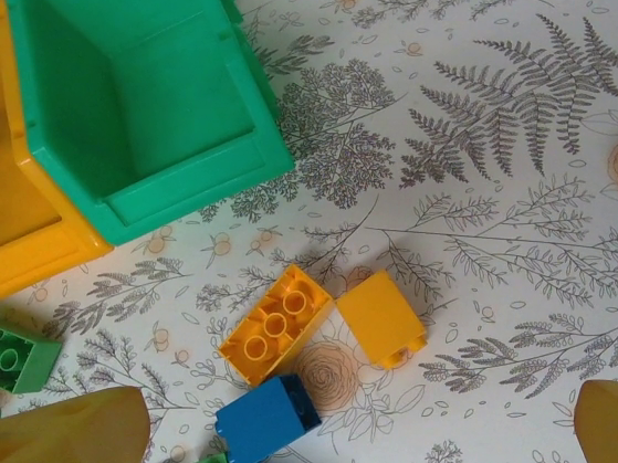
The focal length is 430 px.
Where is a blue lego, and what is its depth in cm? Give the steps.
Location: (265, 420)
Edges: (226, 444), (307, 395)
Size in the image = √((307 - 226)² + (444 - 395)²) = 95 px
Real size ≈ 4.7 cm
Depth = focal length · real size / size in the image = 430 · 4.7 / 95 = 21.3 cm
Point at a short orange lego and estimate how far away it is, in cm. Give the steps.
Location: (381, 317)
Edges: (357, 339), (409, 303)
Size in the image = √((409 - 357)² + (339 - 303)²) = 63 px
Real size ≈ 3.1 cm
Depth = focal length · real size / size in the image = 430 · 3.1 / 63 = 21.2 cm
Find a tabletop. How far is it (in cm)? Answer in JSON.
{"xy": [531, 198], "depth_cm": 24.9}
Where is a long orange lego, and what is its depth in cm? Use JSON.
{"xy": [276, 325], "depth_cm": 24.2}
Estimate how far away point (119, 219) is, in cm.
24.6
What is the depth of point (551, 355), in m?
0.225
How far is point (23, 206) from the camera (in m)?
0.308
